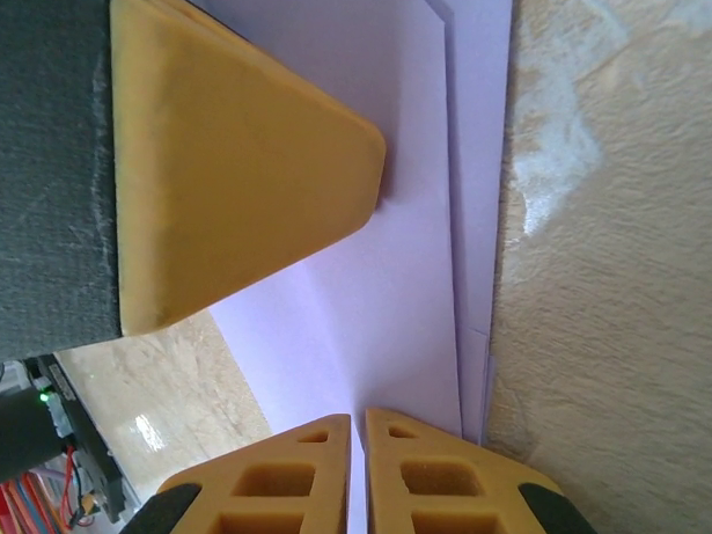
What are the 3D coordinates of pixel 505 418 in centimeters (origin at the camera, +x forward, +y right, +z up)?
(7.3, 2.4, -2.4)

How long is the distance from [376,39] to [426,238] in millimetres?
31

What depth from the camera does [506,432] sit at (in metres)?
0.073

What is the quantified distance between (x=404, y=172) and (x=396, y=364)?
0.117 ft

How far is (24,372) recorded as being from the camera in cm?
39.0

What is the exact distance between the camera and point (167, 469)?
229 mm

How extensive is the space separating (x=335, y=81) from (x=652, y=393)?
6.6 cm

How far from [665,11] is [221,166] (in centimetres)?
4.7

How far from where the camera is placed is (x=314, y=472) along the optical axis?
7.1cm

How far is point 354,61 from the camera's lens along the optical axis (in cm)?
7.4

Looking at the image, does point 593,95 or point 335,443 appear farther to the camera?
point 335,443

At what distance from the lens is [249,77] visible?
0.046m

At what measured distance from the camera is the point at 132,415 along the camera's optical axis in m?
0.249

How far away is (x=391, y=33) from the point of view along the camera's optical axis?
67mm

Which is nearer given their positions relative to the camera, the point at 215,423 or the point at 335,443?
the point at 335,443

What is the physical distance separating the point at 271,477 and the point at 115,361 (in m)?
0.207

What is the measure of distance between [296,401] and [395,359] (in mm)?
42

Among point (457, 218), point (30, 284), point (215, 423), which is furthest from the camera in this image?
point (215, 423)

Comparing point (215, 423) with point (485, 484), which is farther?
point (215, 423)

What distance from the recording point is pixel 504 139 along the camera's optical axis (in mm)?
60

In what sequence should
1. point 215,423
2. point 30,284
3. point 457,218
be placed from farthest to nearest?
1. point 215,423
2. point 457,218
3. point 30,284

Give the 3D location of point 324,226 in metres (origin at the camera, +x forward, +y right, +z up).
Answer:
(0.065, -0.004, 0.006)

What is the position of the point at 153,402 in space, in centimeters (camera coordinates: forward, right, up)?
(21.2, -9.5, -6.3)
